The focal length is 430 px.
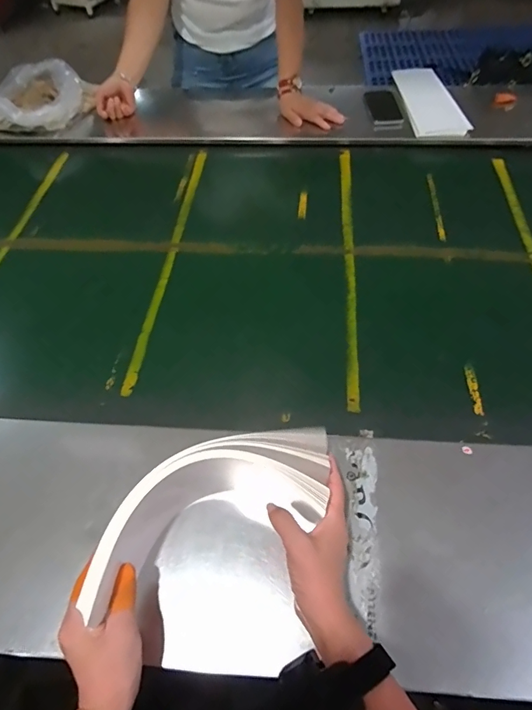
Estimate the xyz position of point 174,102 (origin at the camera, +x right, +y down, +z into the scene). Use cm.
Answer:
(-28.1, -77.2, 131.2)

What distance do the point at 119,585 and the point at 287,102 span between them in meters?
1.099

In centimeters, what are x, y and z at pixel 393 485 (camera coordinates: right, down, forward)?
(16.6, 16.9, 55.5)

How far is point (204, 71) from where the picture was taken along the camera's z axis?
1.251 meters

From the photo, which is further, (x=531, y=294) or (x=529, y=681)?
(x=531, y=294)

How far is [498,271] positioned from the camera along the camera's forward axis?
82.0 centimetres

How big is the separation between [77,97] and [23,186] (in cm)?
27.9

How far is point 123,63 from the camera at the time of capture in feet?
3.507

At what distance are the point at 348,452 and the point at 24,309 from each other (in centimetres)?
60.2

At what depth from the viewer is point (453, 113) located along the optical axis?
1.041 meters

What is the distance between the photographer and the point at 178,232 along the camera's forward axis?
2.861ft

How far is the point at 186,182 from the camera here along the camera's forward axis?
988 mm

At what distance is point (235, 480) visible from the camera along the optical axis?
0.549 metres

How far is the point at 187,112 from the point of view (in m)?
1.336

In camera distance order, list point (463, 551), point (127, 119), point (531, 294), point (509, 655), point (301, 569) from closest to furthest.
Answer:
1. point (301, 569)
2. point (509, 655)
3. point (463, 551)
4. point (531, 294)
5. point (127, 119)

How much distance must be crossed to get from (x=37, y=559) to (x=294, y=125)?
1.073 m

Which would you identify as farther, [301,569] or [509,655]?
[509,655]

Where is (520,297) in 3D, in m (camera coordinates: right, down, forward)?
(0.482, -0.108, 0.810)

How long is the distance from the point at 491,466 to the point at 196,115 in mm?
1299

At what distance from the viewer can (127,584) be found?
0.426 m

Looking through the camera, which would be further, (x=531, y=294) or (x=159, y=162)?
(x=159, y=162)

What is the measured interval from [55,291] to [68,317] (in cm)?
6.0

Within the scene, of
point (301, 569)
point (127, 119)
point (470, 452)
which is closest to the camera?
point (301, 569)
